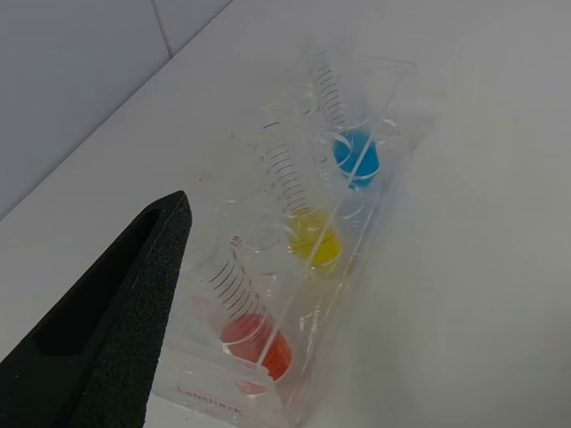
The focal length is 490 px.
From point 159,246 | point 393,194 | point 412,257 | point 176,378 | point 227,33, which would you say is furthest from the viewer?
point 227,33

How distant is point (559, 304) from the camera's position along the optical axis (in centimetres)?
27.7

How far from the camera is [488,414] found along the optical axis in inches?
9.55

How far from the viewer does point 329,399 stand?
0.261 m

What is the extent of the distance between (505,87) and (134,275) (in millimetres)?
417

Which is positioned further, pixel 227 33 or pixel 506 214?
pixel 227 33

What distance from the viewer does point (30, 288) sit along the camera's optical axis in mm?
335

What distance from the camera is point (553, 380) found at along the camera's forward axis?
9.78 inches

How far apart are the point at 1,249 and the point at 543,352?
0.355m

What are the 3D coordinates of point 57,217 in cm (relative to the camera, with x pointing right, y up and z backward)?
(-16.1, -0.2, -37.3)

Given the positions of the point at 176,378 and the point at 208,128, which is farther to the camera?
the point at 208,128

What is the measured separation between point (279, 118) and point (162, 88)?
0.121 meters

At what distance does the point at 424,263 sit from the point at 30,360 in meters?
0.265

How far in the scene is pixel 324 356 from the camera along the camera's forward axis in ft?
0.909

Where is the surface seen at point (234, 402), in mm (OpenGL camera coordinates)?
(-26, -99, -262)

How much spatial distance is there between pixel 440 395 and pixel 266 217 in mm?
165

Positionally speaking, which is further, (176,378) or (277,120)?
(277,120)

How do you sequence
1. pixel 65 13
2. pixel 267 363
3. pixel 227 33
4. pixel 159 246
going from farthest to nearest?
1. pixel 227 33
2. pixel 65 13
3. pixel 267 363
4. pixel 159 246

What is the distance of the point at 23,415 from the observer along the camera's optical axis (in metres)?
0.068

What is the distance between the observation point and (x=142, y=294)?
0.094 meters

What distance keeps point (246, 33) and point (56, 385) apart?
498 millimetres

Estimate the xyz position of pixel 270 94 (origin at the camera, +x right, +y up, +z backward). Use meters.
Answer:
(-0.012, 0.107, -0.449)

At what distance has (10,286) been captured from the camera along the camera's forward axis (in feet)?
1.107
